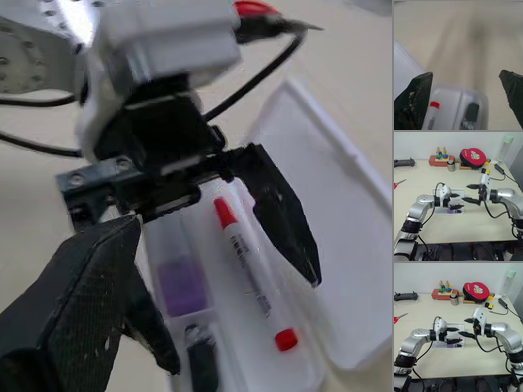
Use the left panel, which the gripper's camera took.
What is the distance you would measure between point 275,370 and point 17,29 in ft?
0.766

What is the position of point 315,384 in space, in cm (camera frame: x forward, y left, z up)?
(22.5, -6.9, -11.0)

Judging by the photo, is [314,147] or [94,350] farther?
[314,147]

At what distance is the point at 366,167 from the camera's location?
8.24 inches

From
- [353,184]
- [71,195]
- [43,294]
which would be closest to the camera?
[43,294]

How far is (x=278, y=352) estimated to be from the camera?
0.785 ft

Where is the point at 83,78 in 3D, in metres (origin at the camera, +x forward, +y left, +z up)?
(0.214, 0.059, 0.062)

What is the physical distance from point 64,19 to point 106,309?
18.1cm

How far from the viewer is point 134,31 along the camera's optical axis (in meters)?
0.121

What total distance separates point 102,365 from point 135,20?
0.096m

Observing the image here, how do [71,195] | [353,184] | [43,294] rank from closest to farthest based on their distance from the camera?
[43,294] → [71,195] → [353,184]

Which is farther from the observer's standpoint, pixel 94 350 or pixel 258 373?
pixel 258 373

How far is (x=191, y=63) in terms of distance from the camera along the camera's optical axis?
0.424 feet

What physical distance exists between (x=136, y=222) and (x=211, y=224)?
0.212 metres

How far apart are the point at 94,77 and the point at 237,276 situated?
0.566 ft

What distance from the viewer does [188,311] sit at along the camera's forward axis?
0.260 m

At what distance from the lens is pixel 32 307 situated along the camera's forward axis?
0.066m

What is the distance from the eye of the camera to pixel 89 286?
0.073 meters

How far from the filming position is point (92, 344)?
74 mm

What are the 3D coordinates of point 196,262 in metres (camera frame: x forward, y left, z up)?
(0.287, -0.001, -0.048)

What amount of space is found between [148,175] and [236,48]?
0.066 m

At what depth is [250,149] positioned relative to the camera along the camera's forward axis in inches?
7.82
